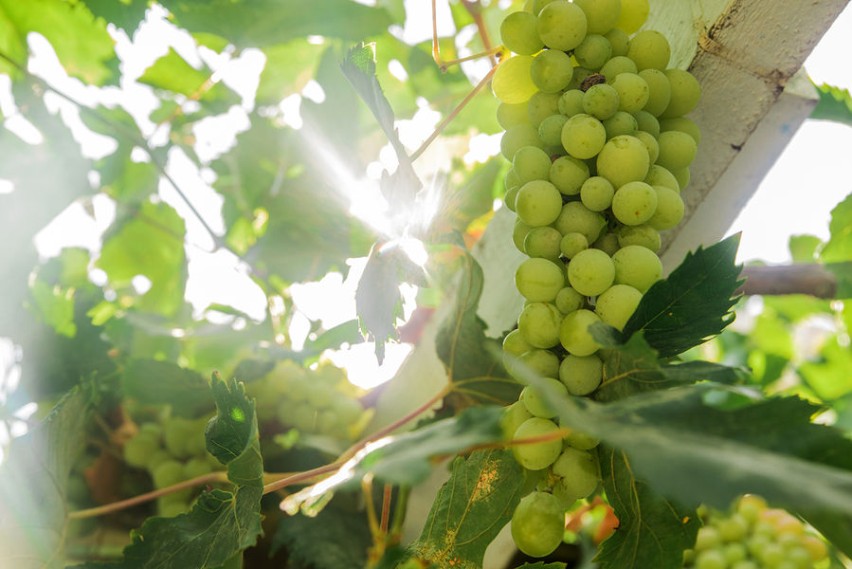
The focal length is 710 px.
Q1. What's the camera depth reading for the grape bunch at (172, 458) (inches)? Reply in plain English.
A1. Estimated at 25.6 inches.

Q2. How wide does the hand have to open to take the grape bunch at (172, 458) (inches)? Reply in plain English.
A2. roughly 3.3 inches

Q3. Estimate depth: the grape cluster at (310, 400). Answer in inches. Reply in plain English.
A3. The grape cluster at (310, 400) sits about 25.6 inches away.

